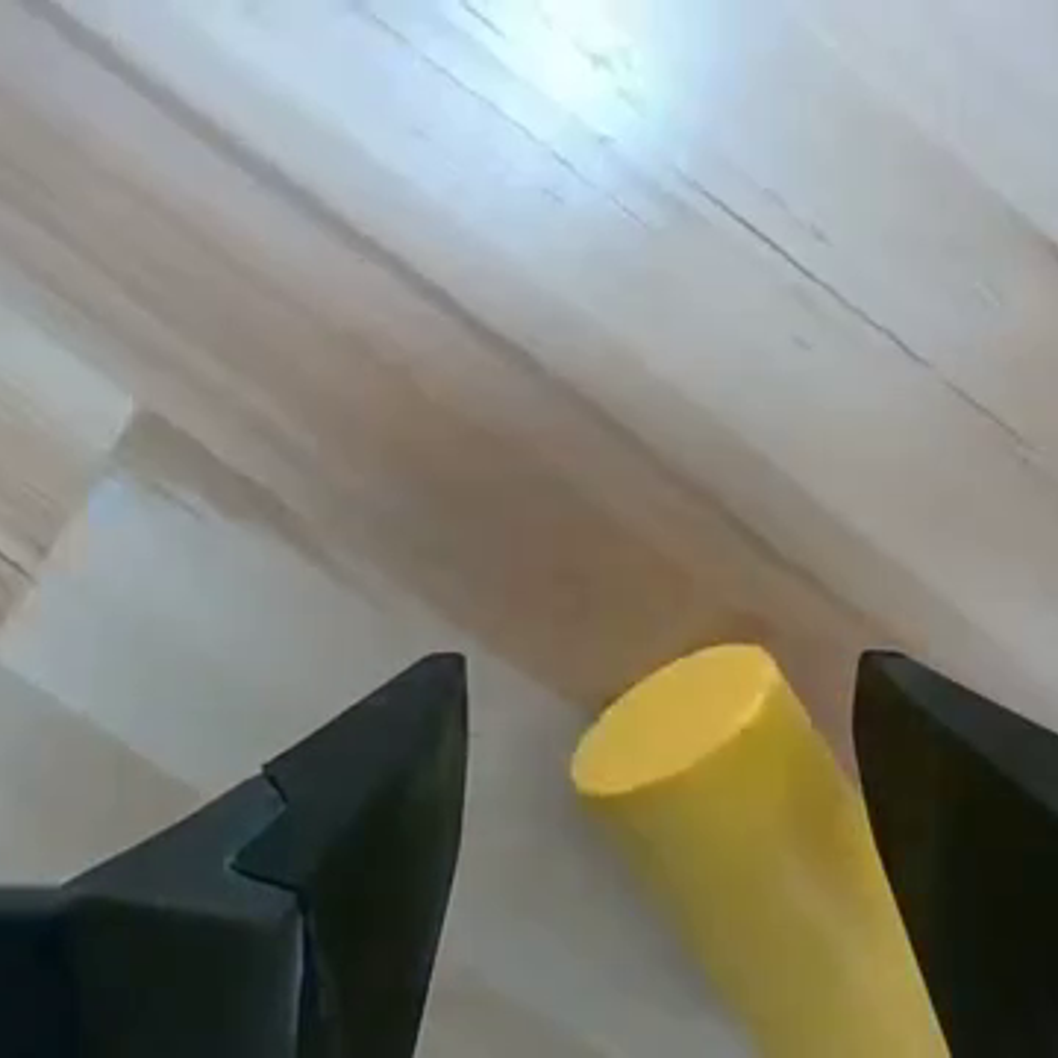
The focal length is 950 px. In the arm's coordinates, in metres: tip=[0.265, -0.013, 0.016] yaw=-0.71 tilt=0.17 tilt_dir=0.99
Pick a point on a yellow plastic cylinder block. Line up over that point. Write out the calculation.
Yellow plastic cylinder block: at (745, 818)
Spot straight below the gripper: (646, 632)
Gap right in the picture ≈ 0.010 m
Gap up in the picture ≈ -0.014 m
Picture right, in the arm's axes = (cos(yaw), sin(yaw)) = (cos(-0.71), sin(-0.71)) = (0.758, -0.652)
Picture up, in the arm's axes = (-sin(yaw), cos(yaw)) = (0.652, 0.758)
Move = gap right × picture right + gap up × picture up = 0.010 × (0.758, -0.652) + (-0.014) × (0.652, 0.758) = (-0.002, -0.017) m
Goal = tip + move = (0.265, -0.013) + (-0.002, -0.017) = (0.263, -0.030) m
Distance to move = √((-0.002)² + (-0.017)²) = 0.017 m
Lined up already (within 0.02 m)? 0.017 < 0.02, so yes
